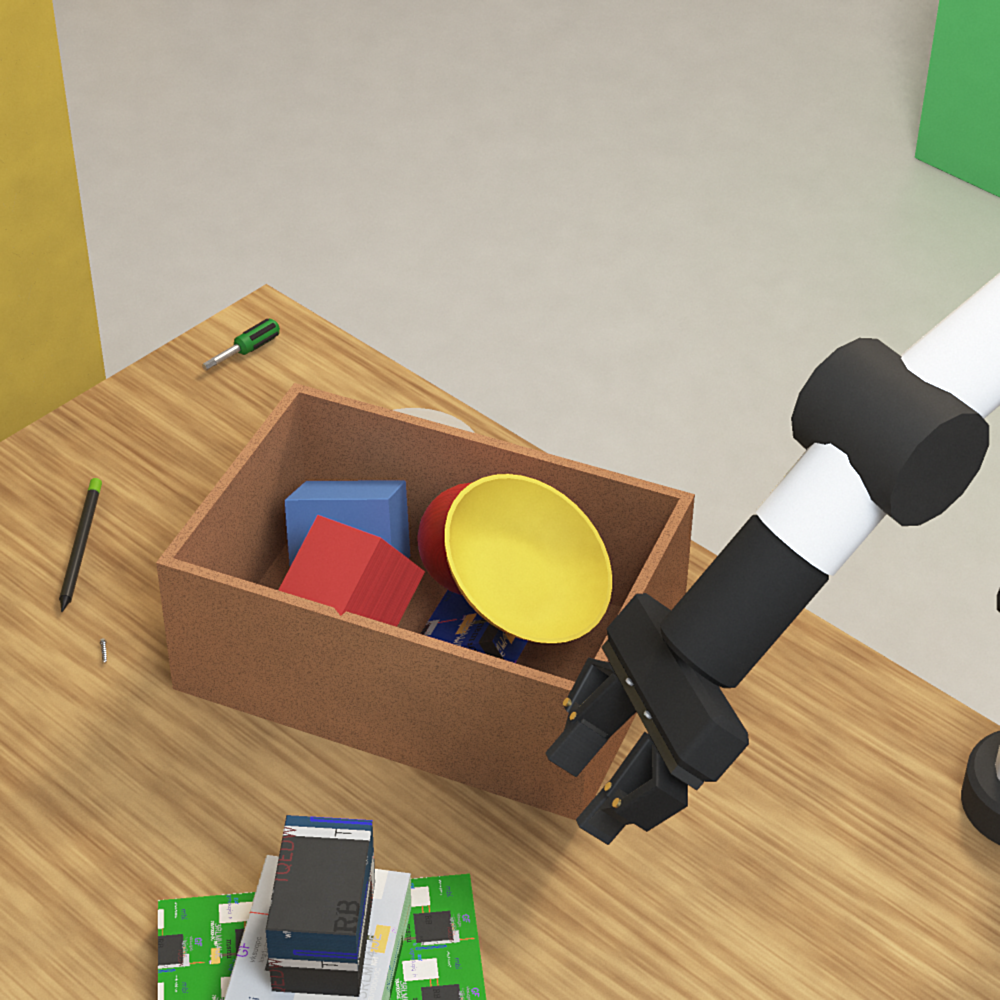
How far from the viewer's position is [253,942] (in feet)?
4.282

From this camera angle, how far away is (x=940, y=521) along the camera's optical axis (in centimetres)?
262.0

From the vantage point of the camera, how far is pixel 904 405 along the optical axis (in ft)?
3.386

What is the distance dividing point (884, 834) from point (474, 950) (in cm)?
28.6

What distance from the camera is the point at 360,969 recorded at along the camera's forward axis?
4.183 ft

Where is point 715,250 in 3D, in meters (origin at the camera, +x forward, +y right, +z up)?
(3.016, 0.291, 0.337)

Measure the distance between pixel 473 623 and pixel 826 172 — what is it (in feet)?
5.907

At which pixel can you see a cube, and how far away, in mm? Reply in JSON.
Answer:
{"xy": [352, 572], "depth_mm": 1424}

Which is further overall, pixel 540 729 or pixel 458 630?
pixel 458 630

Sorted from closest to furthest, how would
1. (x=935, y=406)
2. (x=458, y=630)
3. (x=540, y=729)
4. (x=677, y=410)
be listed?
(x=935, y=406), (x=540, y=729), (x=458, y=630), (x=677, y=410)

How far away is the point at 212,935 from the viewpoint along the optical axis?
1350 millimetres

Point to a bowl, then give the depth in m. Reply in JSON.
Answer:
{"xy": [527, 559], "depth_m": 1.481}

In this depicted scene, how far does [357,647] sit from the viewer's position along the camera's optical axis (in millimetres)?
1422

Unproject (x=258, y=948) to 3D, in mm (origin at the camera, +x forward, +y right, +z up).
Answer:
(1302, -141, -261)

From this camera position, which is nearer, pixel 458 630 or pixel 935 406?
pixel 935 406

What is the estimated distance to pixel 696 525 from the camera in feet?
8.568

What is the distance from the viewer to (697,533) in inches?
102.42

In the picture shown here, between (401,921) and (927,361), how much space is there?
1.613 feet

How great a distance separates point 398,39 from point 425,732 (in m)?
2.144
